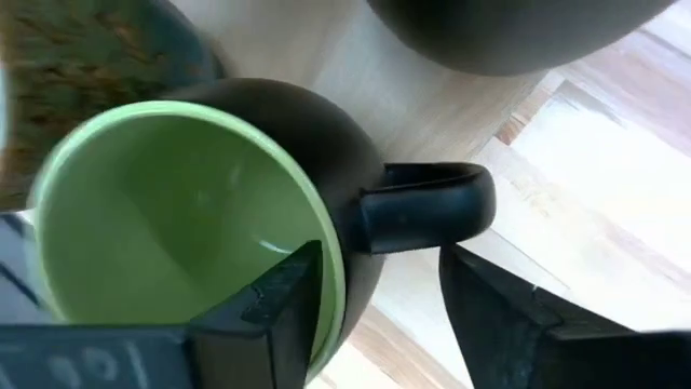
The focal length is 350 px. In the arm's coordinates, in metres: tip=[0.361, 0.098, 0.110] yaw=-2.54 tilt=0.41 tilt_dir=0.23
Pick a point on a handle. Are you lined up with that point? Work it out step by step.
Handle: at (427, 203)
Going straight down, the gripper lands at: (387, 256)
Gap right in the image ~ 0.015 m
Gap up in the image ~ 0.022 m
Image right, in the arm's axes = (cos(yaw), sin(yaw)) = (cos(-2.54), sin(-2.54)) = (-0.824, -0.566)
Image up, in the arm's axes = (-sin(yaw), cos(yaw)) = (0.566, -0.824)
Move = gap right * image right + gap up * image up = 0.015 * (-0.824, -0.566) + 0.022 * (0.566, -0.824) = (0.000, -0.027) m
New position = tip + move = (0.361, 0.098) + (0.000, -0.027) = (0.361, 0.071) m
Length of the move = sqrt(0.000**2 + (-0.027)**2) = 0.027 m
Lined up (within 0.02 m)? 0.027 >= 0.02, so no
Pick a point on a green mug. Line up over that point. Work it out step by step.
Green mug: at (195, 217)
Going straight down, the gripper lands at: (387, 256)
Gap right in the image ~ -0.085 m
Gap up in the image ~ 0.001 m
Image right, in the arm's axes = (cos(yaw), sin(yaw)) = (cos(-2.54), sin(-2.54)) = (-0.824, -0.566)
Image up, in the arm's axes = (-sin(yaw), cos(yaw)) = (0.566, -0.824)
Move = gap right * image right + gap up * image up = -0.085 * (-0.824, -0.566) + 0.001 * (0.566, -0.824) = (0.071, 0.047) m
New position = tip + move = (0.361, 0.098) + (0.071, 0.047) = (0.432, 0.145) m
Length of the move = sqrt(0.071**2 + 0.047**2) = 0.085 m
Already lined up (within 0.02 m)? 0.085 >= 0.02, so no
